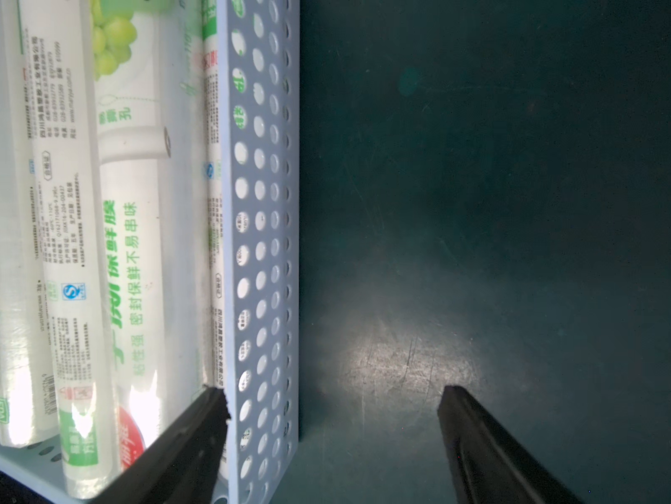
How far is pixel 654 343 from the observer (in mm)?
145

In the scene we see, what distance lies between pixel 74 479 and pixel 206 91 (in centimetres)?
22.2

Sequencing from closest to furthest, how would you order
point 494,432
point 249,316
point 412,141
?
1. point 494,432
2. point 249,316
3. point 412,141

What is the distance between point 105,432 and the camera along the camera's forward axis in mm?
160

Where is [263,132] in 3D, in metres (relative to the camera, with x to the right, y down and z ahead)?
(-0.036, -0.056, 0.140)

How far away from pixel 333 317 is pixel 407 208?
8.4 cm

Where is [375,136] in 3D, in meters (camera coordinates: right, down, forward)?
(0.025, -0.067, 0.175)

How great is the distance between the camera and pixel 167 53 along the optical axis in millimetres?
127

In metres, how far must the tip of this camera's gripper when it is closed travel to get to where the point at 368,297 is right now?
0.097

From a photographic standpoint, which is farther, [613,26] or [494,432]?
[613,26]

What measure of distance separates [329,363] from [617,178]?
18.6 centimetres

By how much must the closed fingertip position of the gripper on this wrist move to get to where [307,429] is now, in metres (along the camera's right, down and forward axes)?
(-0.022, 0.074, 0.117)

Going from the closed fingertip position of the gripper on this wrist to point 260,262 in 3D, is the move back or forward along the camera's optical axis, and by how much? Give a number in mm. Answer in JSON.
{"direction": "forward", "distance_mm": 47}

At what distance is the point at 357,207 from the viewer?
0.601 ft

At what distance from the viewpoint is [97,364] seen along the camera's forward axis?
15.4cm

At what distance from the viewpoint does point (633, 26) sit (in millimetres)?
135

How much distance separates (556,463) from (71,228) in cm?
28.9

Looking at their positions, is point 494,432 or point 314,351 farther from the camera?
point 314,351

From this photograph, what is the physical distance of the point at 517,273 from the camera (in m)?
0.160

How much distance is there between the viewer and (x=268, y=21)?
14.1 cm

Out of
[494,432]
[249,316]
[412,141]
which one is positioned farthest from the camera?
[412,141]

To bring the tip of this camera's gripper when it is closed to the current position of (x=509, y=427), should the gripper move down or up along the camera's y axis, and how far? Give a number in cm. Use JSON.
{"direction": "down", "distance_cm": 4.5}

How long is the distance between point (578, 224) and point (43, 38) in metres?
0.279

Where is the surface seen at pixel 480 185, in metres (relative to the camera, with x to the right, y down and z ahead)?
(0.081, -0.035, 0.161)

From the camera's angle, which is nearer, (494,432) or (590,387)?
(494,432)

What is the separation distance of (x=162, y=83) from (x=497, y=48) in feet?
0.558

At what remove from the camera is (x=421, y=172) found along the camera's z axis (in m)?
0.169
